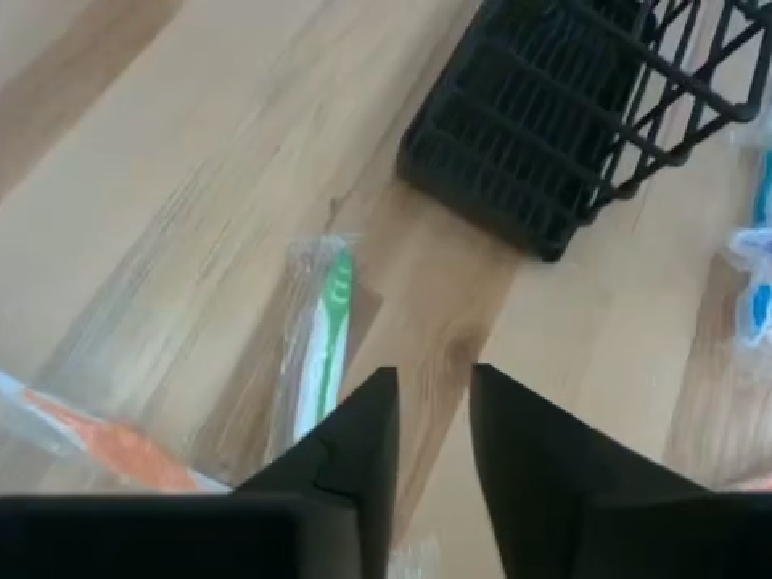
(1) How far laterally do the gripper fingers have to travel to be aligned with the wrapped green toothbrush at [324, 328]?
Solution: 1.3 inches to the left.
